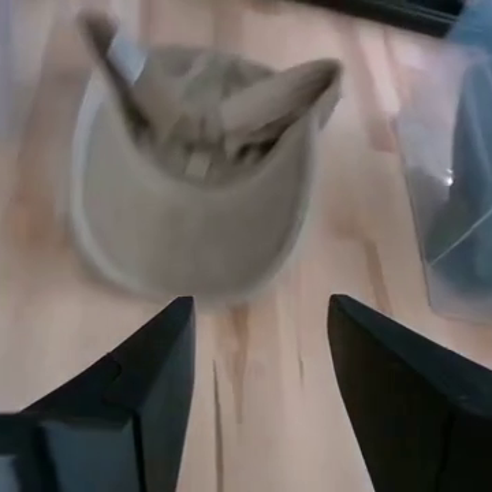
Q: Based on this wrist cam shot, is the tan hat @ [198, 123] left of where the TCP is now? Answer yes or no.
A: Yes.
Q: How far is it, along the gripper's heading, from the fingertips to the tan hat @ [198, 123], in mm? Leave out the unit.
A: 233
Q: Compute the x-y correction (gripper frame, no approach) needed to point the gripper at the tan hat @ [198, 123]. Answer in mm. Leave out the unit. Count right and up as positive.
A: [-32, 27]
